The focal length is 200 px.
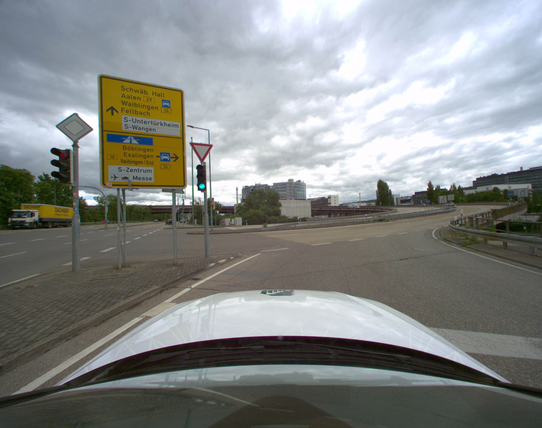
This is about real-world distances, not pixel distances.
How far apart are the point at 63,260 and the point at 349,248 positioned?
11.7 metres

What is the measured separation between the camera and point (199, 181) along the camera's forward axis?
23.5 ft

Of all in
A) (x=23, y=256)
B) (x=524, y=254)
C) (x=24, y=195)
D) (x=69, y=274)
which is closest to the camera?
(x=69, y=274)

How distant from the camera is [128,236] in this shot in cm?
1786

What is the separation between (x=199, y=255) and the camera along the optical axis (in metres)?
8.62

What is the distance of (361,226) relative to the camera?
23.6m

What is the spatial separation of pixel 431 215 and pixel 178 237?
42451 millimetres

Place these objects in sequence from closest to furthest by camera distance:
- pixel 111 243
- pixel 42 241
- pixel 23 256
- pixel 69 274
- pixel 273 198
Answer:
1. pixel 69 274
2. pixel 23 256
3. pixel 111 243
4. pixel 42 241
5. pixel 273 198

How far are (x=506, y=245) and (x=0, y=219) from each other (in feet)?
185

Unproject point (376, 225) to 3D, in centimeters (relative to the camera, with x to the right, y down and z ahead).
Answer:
(1231, 153, 2454)

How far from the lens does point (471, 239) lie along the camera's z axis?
10.5 metres

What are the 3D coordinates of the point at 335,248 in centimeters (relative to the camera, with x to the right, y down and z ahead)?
(285, 164, 956)

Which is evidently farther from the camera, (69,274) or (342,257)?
(342,257)

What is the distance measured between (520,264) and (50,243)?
2276 centimetres

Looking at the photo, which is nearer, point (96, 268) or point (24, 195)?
point (96, 268)

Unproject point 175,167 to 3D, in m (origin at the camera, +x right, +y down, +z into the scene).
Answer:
(-3.20, -1.45, 6.53)

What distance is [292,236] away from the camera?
1537 cm

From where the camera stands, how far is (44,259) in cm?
817

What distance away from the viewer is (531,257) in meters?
6.47

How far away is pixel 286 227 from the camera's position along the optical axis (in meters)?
23.1

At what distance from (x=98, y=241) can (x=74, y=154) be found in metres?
11.6

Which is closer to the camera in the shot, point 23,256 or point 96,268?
point 96,268

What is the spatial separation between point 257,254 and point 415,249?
687 centimetres
